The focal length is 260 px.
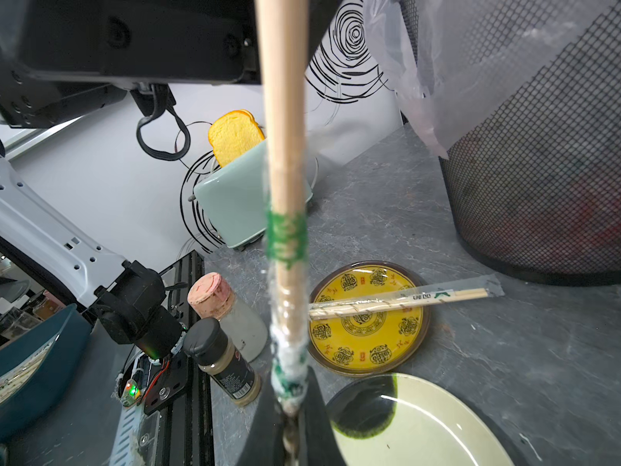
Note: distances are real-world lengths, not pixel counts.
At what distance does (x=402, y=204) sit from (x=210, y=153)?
0.462 meters

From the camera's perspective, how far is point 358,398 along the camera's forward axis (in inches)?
9.67

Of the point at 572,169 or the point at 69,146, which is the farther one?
the point at 69,146

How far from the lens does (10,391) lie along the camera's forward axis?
0.450 m

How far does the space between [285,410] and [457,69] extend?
223 millimetres

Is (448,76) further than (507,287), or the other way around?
(507,287)

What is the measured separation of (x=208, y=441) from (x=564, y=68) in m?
0.422

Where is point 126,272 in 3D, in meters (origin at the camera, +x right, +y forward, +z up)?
(-0.264, 0.352, -0.053)

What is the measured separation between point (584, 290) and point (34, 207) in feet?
1.931

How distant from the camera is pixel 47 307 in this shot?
641 millimetres

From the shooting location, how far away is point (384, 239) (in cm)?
41.6

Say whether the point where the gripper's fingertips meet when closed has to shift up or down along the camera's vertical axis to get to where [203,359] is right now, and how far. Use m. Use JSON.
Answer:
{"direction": "down", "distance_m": 0.065}

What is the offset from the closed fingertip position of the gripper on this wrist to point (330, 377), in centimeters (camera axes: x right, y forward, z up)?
(2.8, 18.9, -9.5)

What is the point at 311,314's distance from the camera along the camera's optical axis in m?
0.334

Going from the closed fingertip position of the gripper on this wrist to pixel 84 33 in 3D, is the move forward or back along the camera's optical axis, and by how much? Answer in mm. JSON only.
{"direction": "back", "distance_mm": 33}

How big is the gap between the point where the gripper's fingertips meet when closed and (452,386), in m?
0.206

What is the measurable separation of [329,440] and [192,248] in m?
0.710

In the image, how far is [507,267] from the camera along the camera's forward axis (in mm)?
289

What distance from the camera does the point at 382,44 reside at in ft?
0.798

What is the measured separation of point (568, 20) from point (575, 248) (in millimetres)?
172

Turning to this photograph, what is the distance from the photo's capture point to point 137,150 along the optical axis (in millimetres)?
565

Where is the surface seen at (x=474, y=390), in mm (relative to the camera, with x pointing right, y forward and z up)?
(136, 230, -123)

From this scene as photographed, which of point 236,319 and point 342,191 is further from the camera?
point 342,191

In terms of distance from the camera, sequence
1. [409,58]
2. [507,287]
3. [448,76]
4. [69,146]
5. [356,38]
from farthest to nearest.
1. [356,38]
2. [69,146]
3. [507,287]
4. [409,58]
5. [448,76]

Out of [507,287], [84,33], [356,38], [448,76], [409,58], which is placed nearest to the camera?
[84,33]

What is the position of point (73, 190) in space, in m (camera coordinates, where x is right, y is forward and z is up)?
(-0.535, 0.543, 0.090)

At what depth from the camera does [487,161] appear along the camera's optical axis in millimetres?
230
